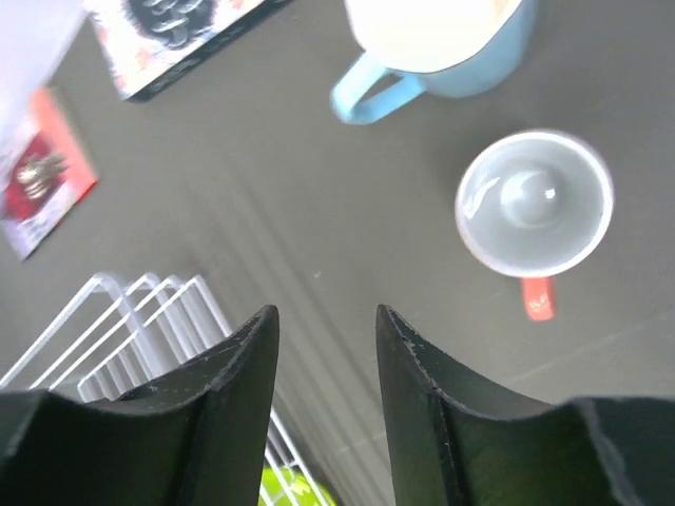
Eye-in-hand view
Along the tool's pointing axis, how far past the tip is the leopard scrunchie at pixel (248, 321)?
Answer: This photo doesn't show any leopard scrunchie.
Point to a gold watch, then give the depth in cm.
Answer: I don't see a gold watch.
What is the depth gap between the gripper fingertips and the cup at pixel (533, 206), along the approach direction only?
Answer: 11.1 centimetres
